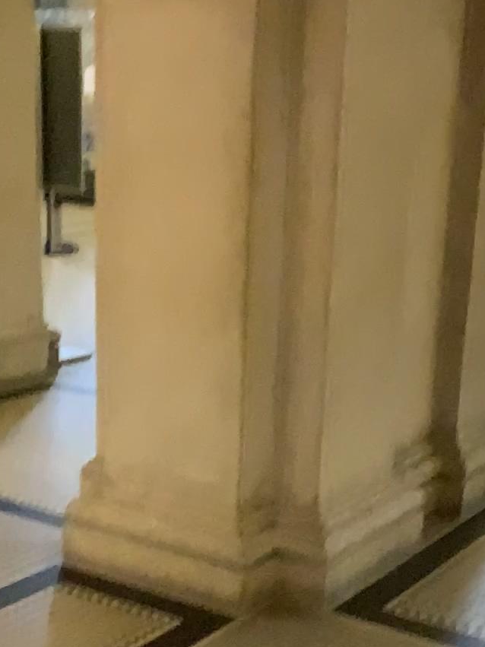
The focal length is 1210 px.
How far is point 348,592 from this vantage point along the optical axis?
3.73 metres

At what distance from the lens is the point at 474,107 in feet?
14.4

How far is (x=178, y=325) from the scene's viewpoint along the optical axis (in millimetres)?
3737

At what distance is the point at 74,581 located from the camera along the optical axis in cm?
377

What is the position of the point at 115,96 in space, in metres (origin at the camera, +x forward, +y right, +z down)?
(3.72, -0.38, -0.67)

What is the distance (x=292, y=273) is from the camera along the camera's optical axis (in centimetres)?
369

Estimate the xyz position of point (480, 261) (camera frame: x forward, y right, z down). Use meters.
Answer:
(4.52, 0.88, -0.23)

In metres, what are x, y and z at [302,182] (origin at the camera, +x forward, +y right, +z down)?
(3.64, 0.18, -0.42)

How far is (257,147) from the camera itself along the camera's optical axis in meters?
3.61

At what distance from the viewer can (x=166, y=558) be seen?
3.71 meters

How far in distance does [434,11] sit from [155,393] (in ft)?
5.09

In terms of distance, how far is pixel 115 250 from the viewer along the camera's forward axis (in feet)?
12.5

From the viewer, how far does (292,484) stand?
12.3 ft
